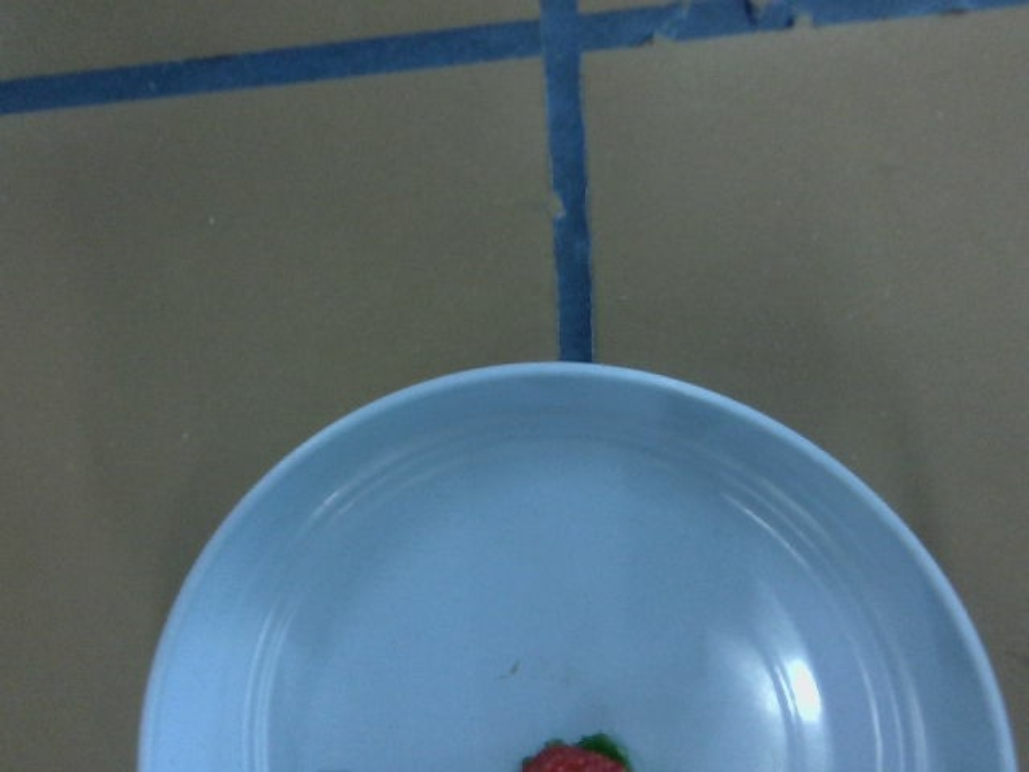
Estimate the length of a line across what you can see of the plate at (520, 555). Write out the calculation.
Physical size: about 16.8 cm
Opposite edges: (195, 567), (936, 567)
Size in the image = 936 - 195 = 741 px
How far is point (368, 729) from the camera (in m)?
0.19
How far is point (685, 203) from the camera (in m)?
0.19
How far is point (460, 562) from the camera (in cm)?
19.1
